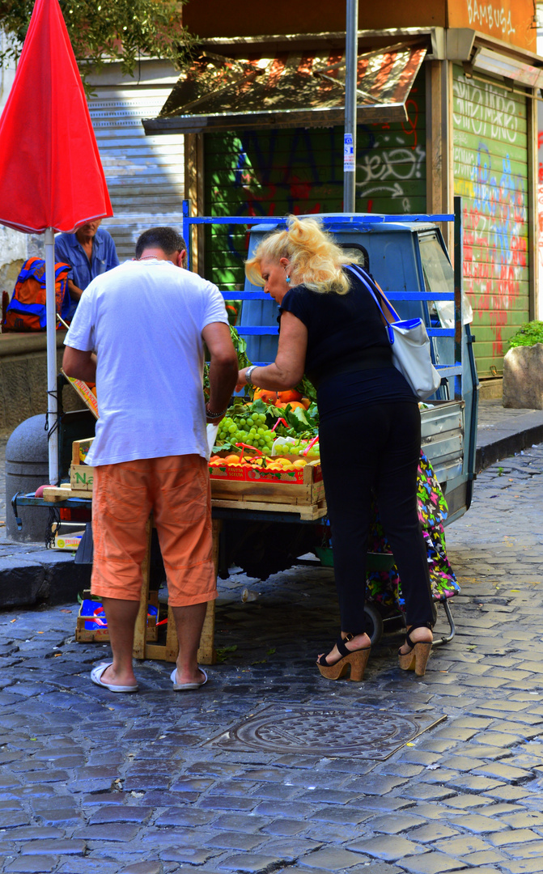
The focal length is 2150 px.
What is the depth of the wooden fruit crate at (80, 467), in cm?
957.0
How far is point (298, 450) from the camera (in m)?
9.625
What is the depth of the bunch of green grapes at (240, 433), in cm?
1000.0
